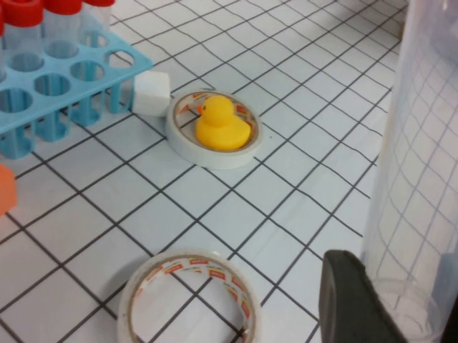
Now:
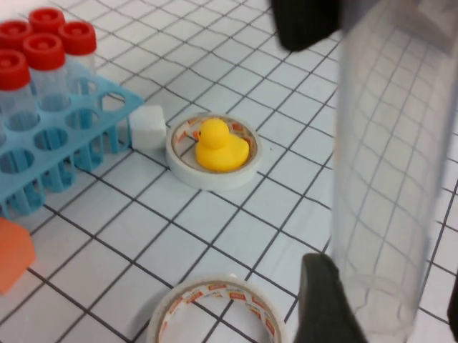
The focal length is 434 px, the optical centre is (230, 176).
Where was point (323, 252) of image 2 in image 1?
[308, 246]
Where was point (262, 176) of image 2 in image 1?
[258, 162]
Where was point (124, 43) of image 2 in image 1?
[138, 6]
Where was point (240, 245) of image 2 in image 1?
[227, 225]
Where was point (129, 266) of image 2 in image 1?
[112, 228]
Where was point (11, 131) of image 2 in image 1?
[12, 69]
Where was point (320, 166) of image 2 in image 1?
[317, 162]
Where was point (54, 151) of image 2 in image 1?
[54, 98]
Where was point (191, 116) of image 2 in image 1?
[196, 90]
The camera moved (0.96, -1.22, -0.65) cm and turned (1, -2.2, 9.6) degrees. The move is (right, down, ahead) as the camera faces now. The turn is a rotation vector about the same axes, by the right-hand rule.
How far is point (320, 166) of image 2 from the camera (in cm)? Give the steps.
Same point in image 1: (317, 162)
Lens distortion: small
Without the rotation = (317, 162) rotated by (-1, 2.2, -9.6) degrees = (331, 154)
Shift in y = 154 - 166 = -12 px
Pixels from centre = 154 - 176 = -22 px
Depth = (focal length × move down - pixels from centre × move ahead) / shift = (434 × (-1.22) - (-22) × (-0.65)) / (-12) = (-529.48 - 14.3) / (-12) = -543.78 / (-12) = 45.3 cm
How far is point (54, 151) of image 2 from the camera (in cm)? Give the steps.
Same point in image 1: (54, 98)
Lens distortion: small
Without the rotation = (54, 98) rotated by (-1, 2.2, -9.6) degrees = (64, 135)
Shift in y = 135 - 151 = -16 px
Pixels from centre = 135 - 176 = -41 px
Depth = (focal length × move down - pixels from centre × move ahead) / shift = (434 × (-1.22) - (-41) × (-0.65)) / (-16) = (-529.48 - 26.65) / (-16) = -556.13 / (-16) = 34.8 cm
